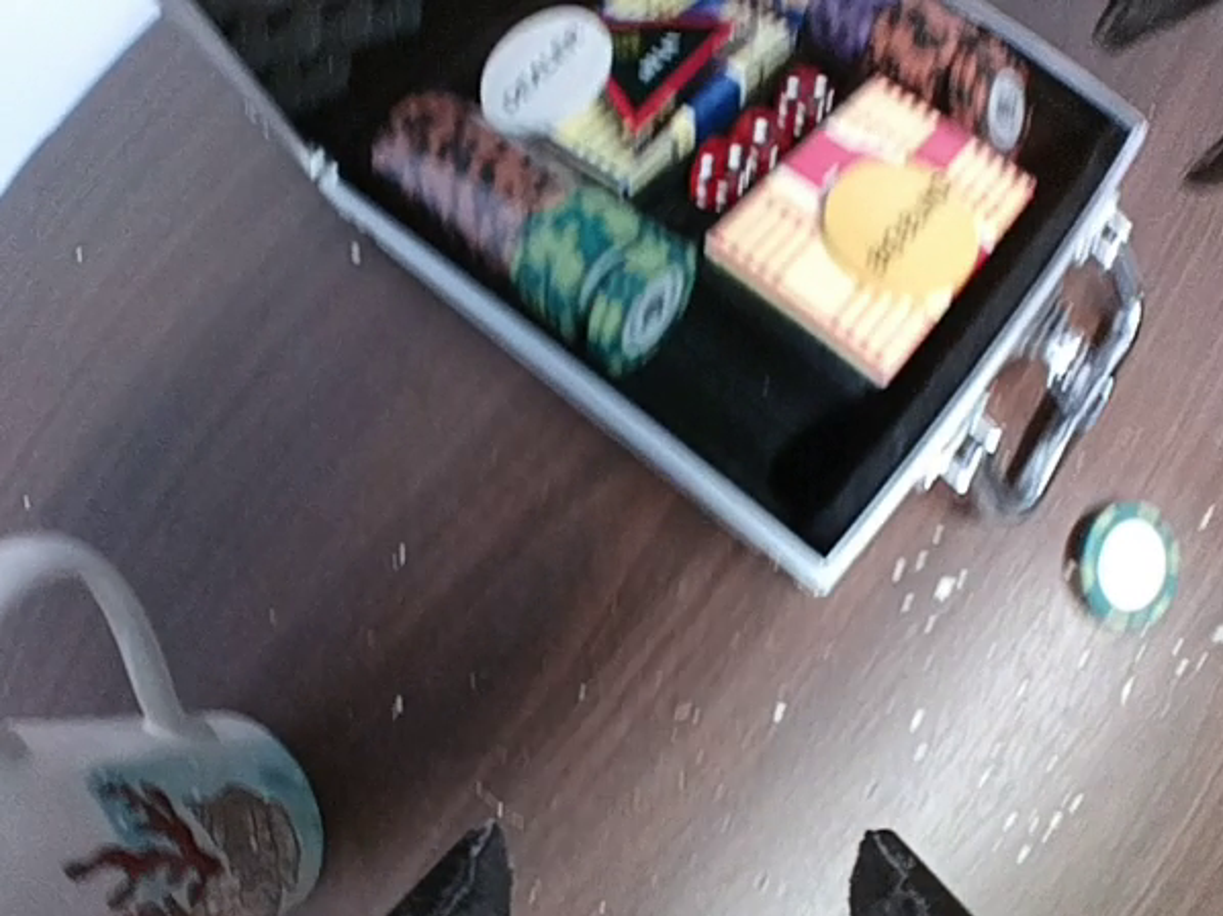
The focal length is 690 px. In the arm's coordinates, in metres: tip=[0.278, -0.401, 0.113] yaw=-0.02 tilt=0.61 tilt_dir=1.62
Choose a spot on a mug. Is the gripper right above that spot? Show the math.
Mug: pixel (160, 833)
Where the gripper would land: (697, 756)
Offset right in the image ≈ -0.123 m
Offset up in the image ≈ -0.017 m
Image right, in the arm's axes = (cos(yaw), sin(yaw)) = (cos(-0.02), sin(-0.02)) = (1.000, -0.020)
Image up, in the arm's axes = (-sin(yaw), cos(yaw)) = (0.020, 1.000)
Move = offset right * image right + offset up * image up = -0.123 * (1.000, -0.020) + (-0.017) * (0.020, 1.000) = (-0.123, -0.015) m
Goal = tip + move = (0.278, -0.401) + (-0.123, -0.015) = (0.155, -0.416) m
Length of the move = sqrt((-0.123)^2 + (-0.015)^2) = 0.124 m
Lined up (within 0.02 m)? 0.124 >= 0.02, so no
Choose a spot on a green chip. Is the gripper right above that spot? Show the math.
Green chip: pixel (1129, 561)
Where the gripper would land: (697, 756)
Offset right in the image ≈ 0.138 m
Offset up in the image ≈ 0.054 m
Image right, in the arm's axes = (cos(yaw), sin(yaw)) = (cos(-0.02), sin(-0.02)) = (1.000, -0.020)
Image up, in the arm's axes = (-sin(yaw), cos(yaw)) = (0.020, 1.000)
Move = offset right * image right + offset up * image up = 0.138 * (1.000, -0.020) + 0.054 * (0.020, 1.000) = (0.139, 0.051) m
Goal = tip + move = (0.278, -0.401) + (0.139, 0.051) = (0.417, -0.350) m
Length of the move = sqrt(0.139^2 + 0.051^2) = 0.148 m
Lined up (within 0.02 m)? 0.148 >= 0.02, so no
